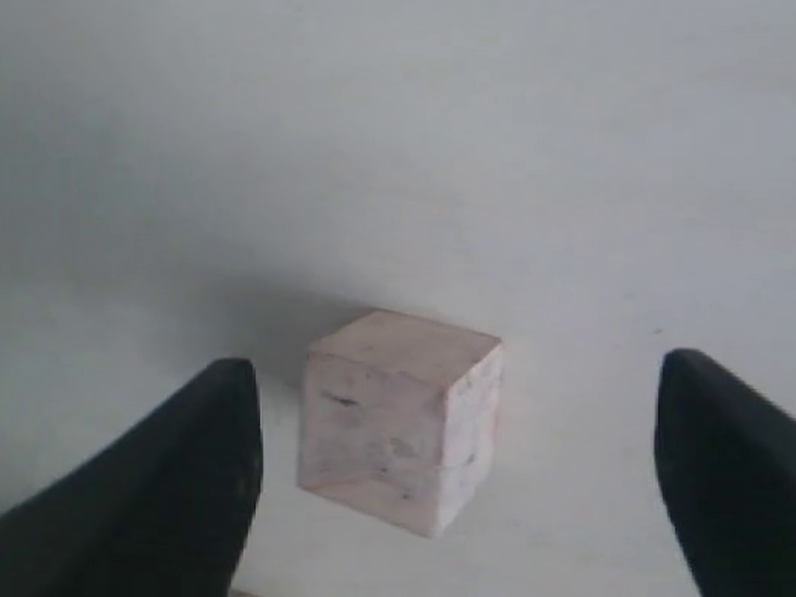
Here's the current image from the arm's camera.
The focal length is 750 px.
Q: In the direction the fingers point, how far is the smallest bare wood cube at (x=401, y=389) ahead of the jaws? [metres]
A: About 0.048 m.
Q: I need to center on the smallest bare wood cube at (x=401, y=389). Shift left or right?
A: Left.
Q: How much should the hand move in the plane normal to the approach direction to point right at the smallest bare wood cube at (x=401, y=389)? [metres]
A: 0.012 m left; 0.028 m down.
